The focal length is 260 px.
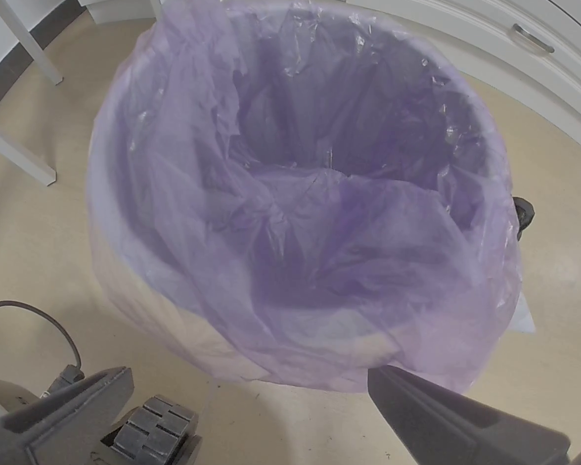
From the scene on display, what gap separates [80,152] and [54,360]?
0.384 metres

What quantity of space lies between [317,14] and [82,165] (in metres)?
0.458

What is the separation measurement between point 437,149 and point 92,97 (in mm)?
657

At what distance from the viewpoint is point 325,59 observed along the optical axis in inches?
7.05

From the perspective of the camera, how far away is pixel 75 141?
1.282 feet

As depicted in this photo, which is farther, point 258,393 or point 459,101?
point 258,393

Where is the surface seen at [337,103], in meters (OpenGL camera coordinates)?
(0.043, 0.110, -0.210)

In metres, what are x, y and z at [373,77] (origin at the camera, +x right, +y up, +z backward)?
(0.066, 0.117, -0.179)

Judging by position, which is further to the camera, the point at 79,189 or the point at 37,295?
the point at 79,189

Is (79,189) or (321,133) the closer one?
(321,133)

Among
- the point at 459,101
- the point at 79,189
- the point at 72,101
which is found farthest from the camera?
the point at 72,101

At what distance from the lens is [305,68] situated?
18.8 centimetres

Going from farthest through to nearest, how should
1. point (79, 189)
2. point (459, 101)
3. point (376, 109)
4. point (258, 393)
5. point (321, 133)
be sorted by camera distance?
point (79, 189)
point (258, 393)
point (321, 133)
point (376, 109)
point (459, 101)

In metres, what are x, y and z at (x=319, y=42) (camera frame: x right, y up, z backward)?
(0.026, 0.143, -0.170)

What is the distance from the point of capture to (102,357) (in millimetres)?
267

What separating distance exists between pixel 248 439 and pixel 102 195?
317mm

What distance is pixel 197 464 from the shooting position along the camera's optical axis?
0.237 meters

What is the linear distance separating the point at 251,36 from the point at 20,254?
0.511 metres

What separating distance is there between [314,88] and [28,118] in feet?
2.436

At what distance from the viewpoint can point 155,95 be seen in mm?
134

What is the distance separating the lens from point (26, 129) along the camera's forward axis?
1.326ft

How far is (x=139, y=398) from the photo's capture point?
0.259 metres

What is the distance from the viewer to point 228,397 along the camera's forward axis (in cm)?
27.1
